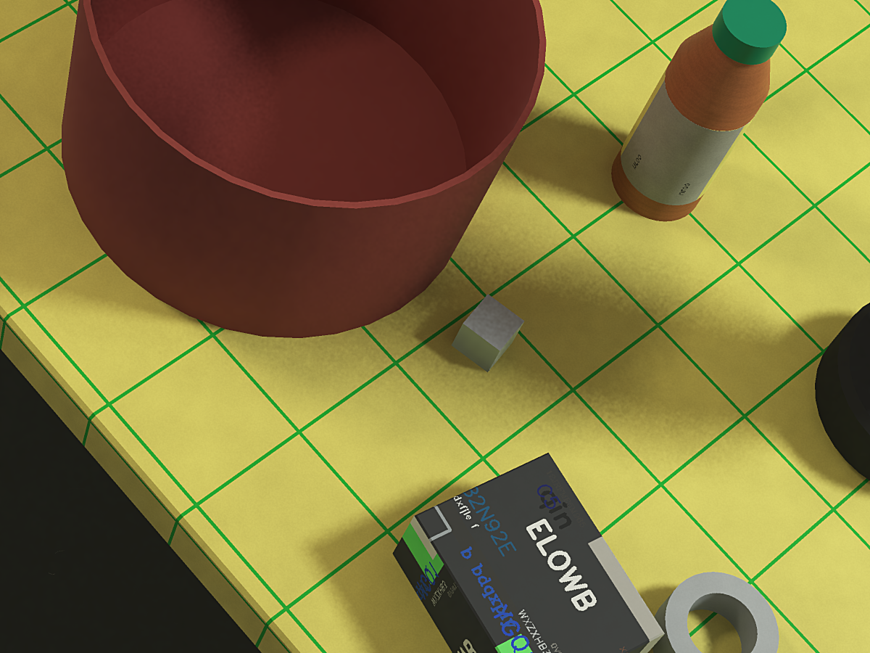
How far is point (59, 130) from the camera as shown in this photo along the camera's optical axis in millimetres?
1023

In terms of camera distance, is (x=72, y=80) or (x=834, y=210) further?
(x=834, y=210)

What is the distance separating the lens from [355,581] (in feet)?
3.116

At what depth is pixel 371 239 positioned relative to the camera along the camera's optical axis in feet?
3.053

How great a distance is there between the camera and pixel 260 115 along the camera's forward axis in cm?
105.0

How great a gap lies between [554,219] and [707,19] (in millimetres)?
160

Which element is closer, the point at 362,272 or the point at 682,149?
the point at 362,272

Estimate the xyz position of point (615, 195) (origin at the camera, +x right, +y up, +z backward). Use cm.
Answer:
(8.7, 6.3, -108.3)

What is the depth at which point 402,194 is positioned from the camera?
1048 mm

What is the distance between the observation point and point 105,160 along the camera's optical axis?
947 mm

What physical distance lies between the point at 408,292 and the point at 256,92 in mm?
129

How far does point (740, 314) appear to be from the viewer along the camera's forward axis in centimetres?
106.7

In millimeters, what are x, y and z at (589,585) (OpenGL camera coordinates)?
(64, -107, -930)

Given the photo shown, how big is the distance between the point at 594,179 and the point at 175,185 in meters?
0.250

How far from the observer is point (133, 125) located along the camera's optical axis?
35.70 inches

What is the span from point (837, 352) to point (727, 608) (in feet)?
0.448

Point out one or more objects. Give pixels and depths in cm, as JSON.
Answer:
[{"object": "bottle", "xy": [699, 111], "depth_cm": 100.7}]

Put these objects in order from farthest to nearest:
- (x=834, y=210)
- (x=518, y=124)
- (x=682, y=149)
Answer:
(x=834, y=210) → (x=682, y=149) → (x=518, y=124)
